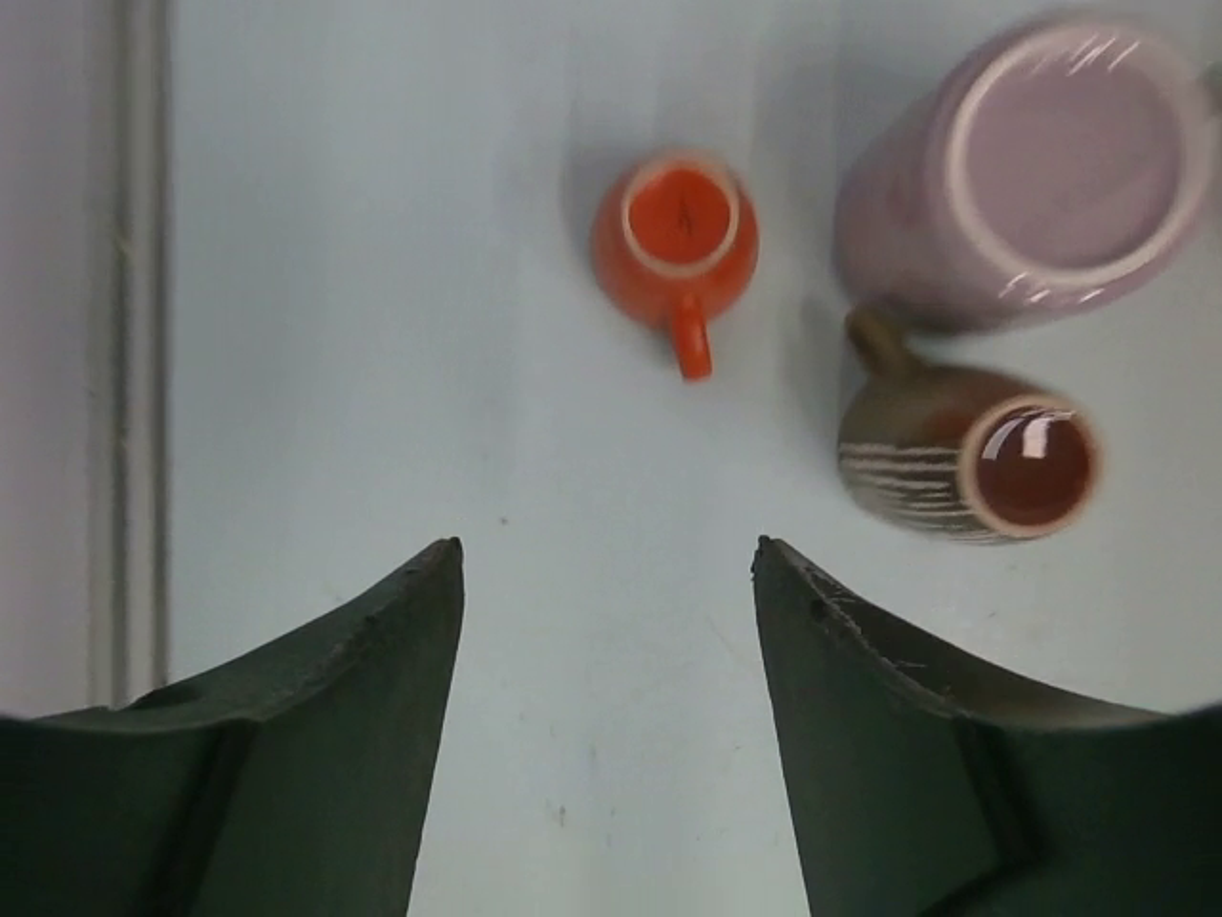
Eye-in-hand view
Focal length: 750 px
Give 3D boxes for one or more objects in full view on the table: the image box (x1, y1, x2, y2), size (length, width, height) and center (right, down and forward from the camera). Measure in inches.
1. brown striped mug: [838, 308, 1102, 544], [2.9, 2.2, 3.3], [4.5, -0.6, 9.9] in
2. red cup: [592, 151, 758, 382], [2.5, 2.1, 2.1], [1.0, -2.7, 10.5] in

